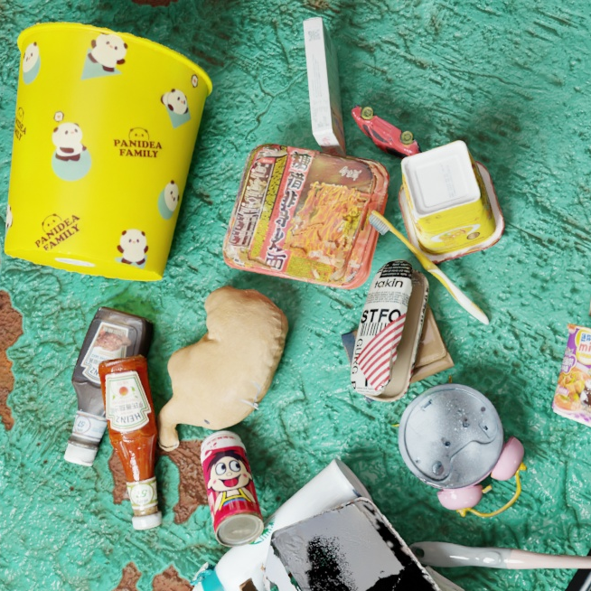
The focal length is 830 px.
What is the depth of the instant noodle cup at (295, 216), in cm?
101.3
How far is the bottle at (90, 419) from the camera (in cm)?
103.8
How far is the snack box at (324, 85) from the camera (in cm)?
104.3
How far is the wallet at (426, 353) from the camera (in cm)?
98.5
